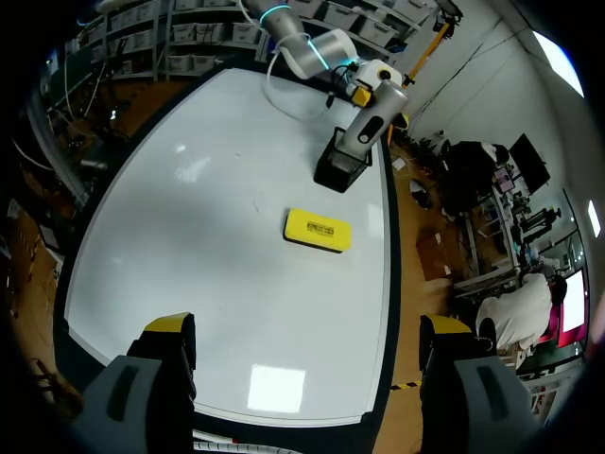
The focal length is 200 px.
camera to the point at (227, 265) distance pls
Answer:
27.6 cm.
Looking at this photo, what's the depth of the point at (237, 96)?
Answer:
44.0 cm.
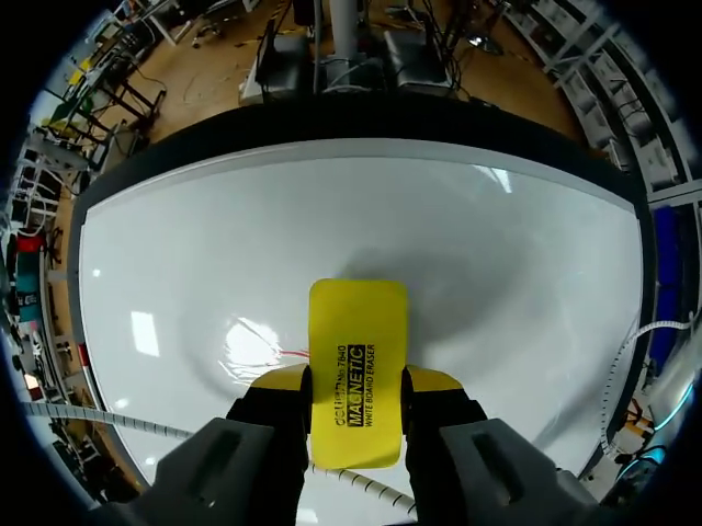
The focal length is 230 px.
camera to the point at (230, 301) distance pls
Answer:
14.7 cm.
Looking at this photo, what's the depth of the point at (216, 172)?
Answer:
14.9 cm.
